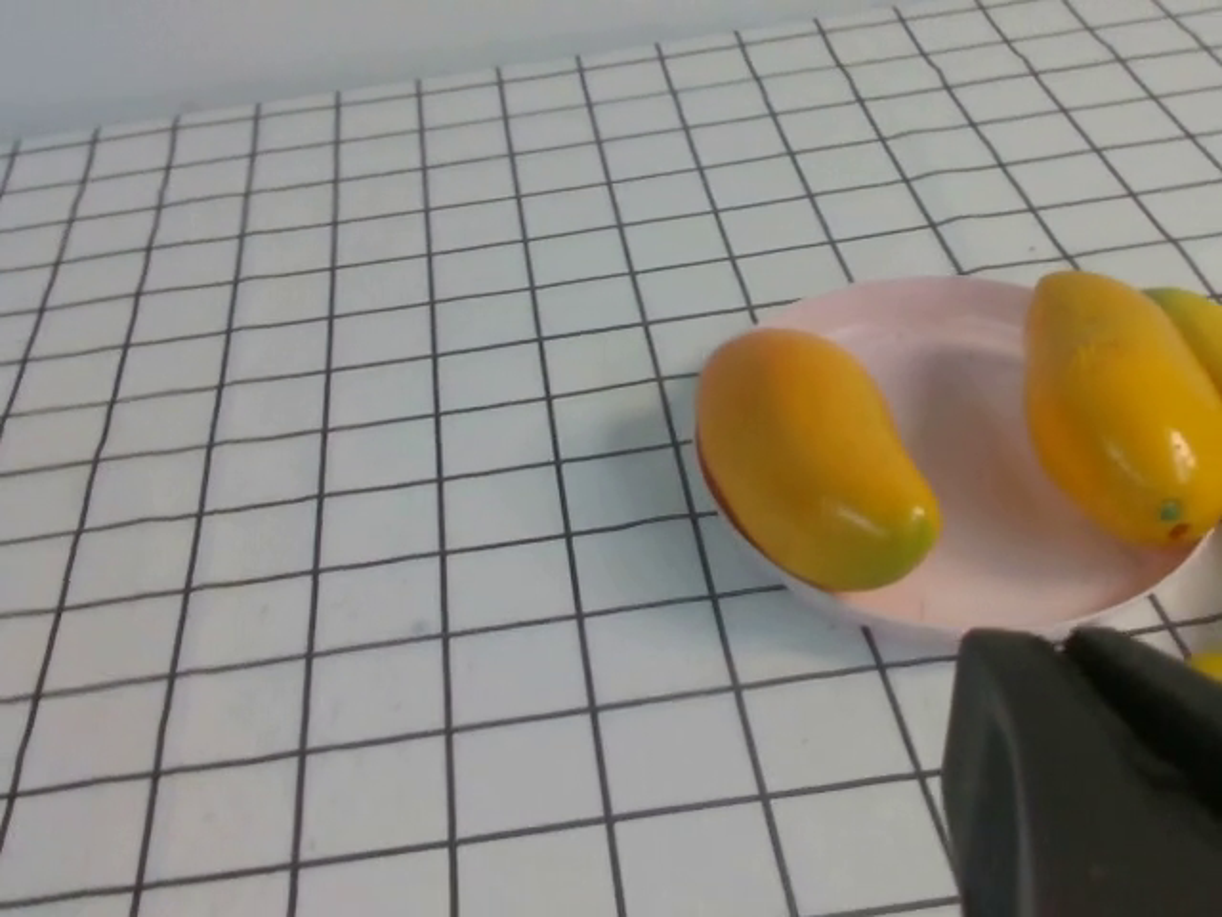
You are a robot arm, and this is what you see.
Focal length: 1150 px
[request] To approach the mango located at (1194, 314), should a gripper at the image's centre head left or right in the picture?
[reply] Right
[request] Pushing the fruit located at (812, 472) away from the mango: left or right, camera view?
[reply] Left
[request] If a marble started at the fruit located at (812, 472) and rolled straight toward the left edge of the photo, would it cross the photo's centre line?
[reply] Yes
